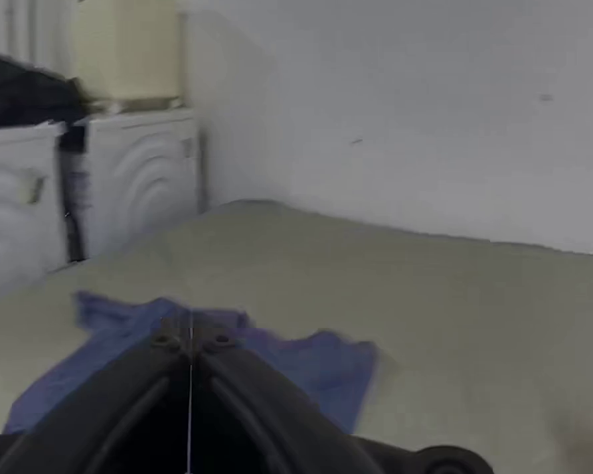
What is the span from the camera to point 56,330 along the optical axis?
57.1 centimetres

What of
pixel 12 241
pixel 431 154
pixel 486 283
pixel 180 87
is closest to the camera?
pixel 12 241

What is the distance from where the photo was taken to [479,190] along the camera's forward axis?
1214 mm

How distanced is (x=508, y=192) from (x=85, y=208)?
1338 mm

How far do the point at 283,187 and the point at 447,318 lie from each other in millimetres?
892

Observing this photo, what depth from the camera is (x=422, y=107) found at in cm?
119.8

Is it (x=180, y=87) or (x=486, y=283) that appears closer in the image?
(x=486, y=283)

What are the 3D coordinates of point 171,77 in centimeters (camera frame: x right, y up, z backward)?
(-48.1, 63.2, -133.8)

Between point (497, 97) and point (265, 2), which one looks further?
point (265, 2)

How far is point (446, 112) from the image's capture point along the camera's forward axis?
117.5 cm

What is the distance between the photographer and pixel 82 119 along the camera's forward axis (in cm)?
87.2

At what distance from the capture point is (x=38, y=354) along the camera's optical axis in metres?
0.51

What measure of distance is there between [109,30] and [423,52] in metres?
1.08

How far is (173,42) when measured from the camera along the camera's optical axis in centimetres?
129.3

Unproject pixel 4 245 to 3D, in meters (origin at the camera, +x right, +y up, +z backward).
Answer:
(-0.666, -0.052, -0.696)

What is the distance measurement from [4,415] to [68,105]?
0.82m

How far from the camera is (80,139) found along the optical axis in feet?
2.86

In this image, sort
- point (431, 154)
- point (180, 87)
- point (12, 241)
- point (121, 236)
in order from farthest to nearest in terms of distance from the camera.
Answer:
point (180, 87), point (431, 154), point (121, 236), point (12, 241)

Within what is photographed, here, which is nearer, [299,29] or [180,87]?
[299,29]

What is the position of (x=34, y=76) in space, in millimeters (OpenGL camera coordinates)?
(-664, 401, -738)

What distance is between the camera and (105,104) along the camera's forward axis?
44.49 inches

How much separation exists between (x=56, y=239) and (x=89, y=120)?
347 mm

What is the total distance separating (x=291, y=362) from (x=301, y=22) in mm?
1164
